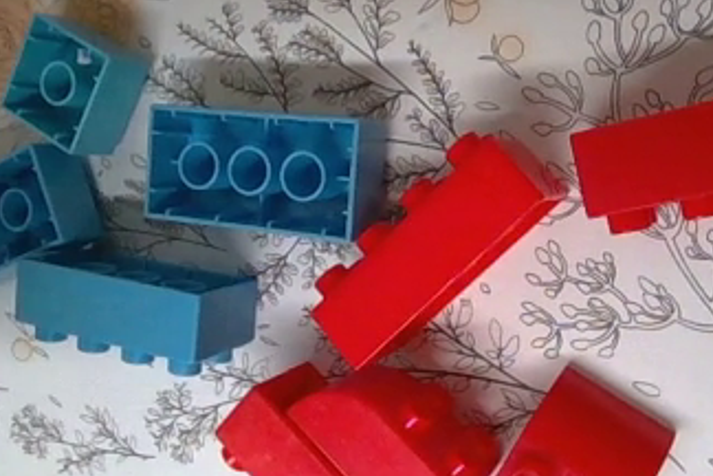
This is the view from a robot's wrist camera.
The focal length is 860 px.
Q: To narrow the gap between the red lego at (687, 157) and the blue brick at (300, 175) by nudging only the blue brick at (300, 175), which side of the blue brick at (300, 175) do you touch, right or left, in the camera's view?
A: Left.
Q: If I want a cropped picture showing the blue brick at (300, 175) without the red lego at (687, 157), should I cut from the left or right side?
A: Right.
